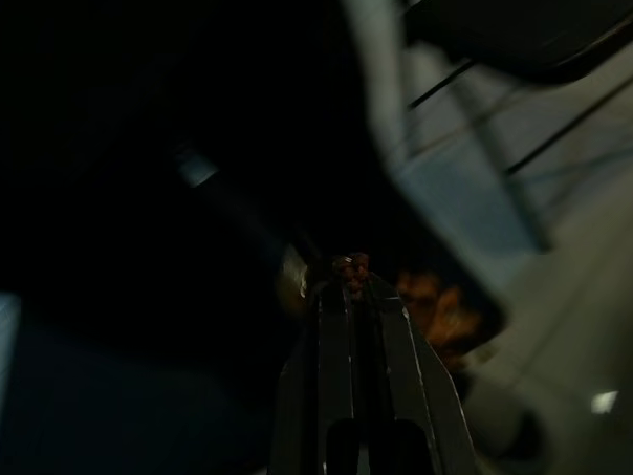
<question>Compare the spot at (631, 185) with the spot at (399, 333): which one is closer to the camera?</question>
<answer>the spot at (399, 333)</answer>
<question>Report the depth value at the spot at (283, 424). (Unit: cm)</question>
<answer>roughly 6.7 cm</answer>
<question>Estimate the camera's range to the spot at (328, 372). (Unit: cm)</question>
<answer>roughly 7.3 cm</answer>
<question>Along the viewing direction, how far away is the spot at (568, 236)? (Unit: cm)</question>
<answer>roughly 85.7 cm</answer>
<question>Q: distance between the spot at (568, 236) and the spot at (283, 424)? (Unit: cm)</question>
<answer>roughly 95.2 cm</answer>
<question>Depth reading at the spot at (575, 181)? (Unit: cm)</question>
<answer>roughly 91.0 cm</answer>
